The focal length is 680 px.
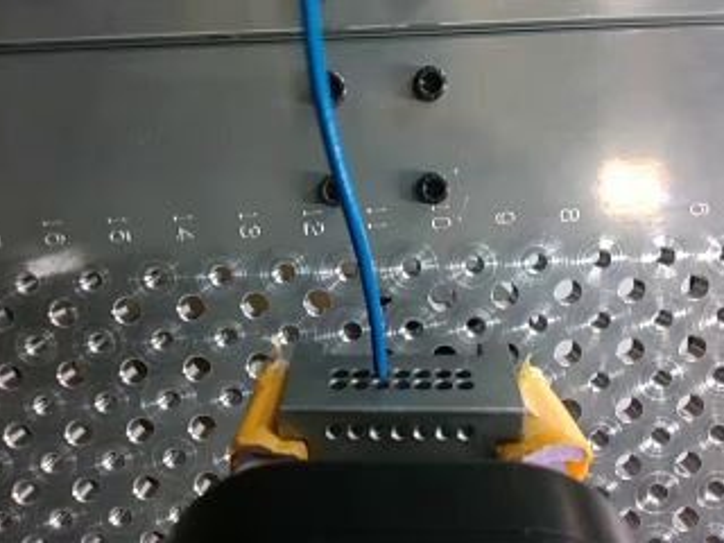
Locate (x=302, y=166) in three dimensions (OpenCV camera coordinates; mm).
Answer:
(-18, -32, 211)

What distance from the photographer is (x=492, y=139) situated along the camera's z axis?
0.208 m

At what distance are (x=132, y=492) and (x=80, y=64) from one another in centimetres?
13.6

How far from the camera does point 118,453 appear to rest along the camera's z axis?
227mm

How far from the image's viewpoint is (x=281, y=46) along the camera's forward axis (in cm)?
20.6

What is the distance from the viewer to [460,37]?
8.02 inches

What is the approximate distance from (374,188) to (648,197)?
0.085m

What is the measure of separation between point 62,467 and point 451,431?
0.170 meters

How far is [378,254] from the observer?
8.46 inches

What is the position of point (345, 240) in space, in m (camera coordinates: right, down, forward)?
(-0.005, -0.010, 0.215)

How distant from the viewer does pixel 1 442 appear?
0.748ft

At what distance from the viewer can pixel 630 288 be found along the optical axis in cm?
21.5

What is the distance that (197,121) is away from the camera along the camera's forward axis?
210mm

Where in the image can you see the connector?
[397,392]

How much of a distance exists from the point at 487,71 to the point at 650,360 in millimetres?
106
